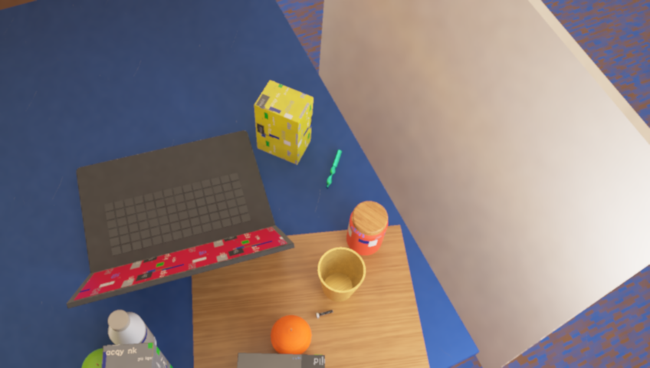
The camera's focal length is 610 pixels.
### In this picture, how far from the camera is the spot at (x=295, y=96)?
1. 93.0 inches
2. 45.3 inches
2

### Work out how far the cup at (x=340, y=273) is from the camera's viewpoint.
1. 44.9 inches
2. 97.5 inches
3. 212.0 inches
1

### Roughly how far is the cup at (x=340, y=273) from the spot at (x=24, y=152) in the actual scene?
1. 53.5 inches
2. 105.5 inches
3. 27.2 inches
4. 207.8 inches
3

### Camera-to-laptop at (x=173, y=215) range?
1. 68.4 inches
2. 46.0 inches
2

